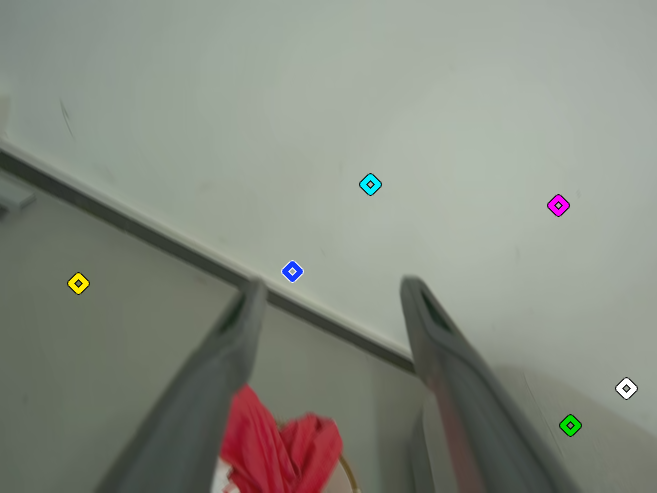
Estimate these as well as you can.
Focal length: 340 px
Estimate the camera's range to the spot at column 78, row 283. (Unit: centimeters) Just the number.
57.7
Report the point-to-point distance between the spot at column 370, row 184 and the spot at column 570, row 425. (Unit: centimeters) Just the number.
52.8
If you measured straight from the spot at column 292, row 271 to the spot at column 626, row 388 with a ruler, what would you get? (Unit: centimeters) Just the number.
107.0
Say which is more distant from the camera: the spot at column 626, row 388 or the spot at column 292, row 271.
spot at column 626, row 388
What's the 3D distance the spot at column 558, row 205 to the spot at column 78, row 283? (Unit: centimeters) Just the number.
92.4
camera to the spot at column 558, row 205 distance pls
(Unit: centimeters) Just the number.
66.8
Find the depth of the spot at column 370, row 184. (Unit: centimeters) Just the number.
65.8
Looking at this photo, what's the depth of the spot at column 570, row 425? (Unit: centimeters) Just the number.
50.4
